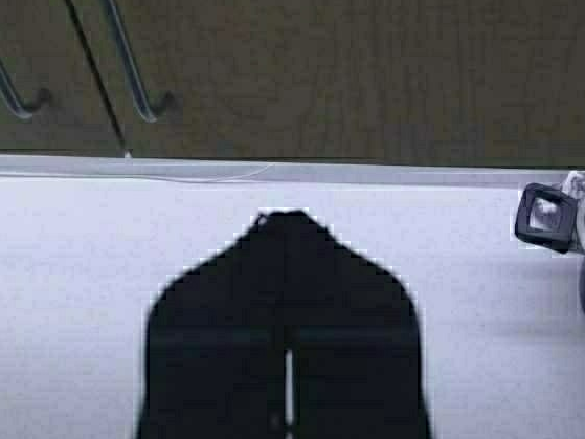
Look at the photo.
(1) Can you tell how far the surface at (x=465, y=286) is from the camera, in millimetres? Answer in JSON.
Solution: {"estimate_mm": 714}
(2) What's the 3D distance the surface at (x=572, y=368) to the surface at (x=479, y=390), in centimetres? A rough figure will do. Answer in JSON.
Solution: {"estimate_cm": 9}
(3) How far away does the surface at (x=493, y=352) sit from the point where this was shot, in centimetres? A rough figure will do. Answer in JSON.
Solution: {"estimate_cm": 66}
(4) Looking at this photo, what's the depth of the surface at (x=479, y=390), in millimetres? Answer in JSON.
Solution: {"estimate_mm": 632}
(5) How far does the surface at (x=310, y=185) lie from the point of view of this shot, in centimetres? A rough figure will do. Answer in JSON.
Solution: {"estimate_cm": 85}
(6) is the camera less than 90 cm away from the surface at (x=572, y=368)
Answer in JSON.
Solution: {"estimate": true}
